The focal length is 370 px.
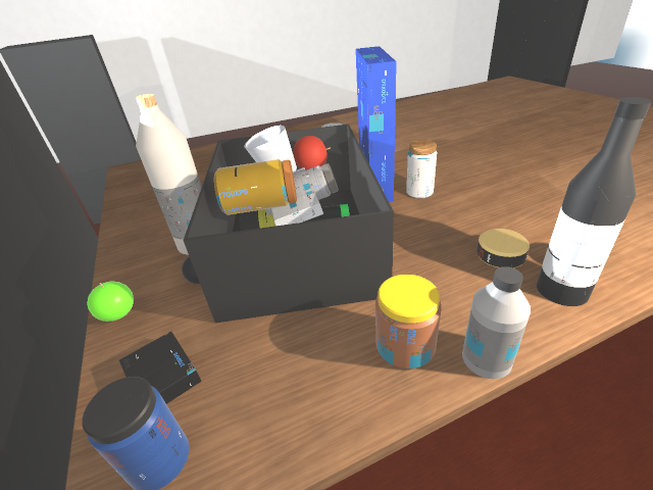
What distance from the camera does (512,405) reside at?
110.5 centimetres

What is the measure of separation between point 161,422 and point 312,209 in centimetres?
42.1

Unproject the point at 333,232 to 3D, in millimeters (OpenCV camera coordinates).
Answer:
(10, -19, 540)

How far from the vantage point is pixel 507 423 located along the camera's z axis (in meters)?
1.07

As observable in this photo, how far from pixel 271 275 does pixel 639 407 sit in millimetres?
1179

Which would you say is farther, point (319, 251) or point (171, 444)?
point (319, 251)

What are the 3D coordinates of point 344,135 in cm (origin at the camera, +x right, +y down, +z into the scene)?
(4.2, -25.5, 86.4)

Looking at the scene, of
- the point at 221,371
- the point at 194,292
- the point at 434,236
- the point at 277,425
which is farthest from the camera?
the point at 434,236

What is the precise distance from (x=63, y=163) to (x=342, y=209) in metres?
1.91

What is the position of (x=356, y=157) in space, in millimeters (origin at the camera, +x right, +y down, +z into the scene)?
(63, -182, 776)

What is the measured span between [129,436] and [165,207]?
18.18 inches

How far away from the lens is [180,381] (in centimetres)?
50.3

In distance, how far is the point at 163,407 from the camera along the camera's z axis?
0.40 m

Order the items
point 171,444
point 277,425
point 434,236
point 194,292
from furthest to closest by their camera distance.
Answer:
point 434,236, point 194,292, point 277,425, point 171,444

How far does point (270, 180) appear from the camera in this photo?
24.89 inches

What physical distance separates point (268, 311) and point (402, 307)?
247mm

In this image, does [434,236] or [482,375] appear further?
[434,236]

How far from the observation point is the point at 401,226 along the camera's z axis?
0.80 metres

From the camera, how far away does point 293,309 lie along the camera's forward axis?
62.2cm

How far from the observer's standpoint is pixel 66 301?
3.013ft

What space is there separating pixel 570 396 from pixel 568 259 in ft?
2.66

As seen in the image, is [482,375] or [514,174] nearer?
[482,375]

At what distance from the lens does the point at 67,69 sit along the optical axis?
1.80 meters
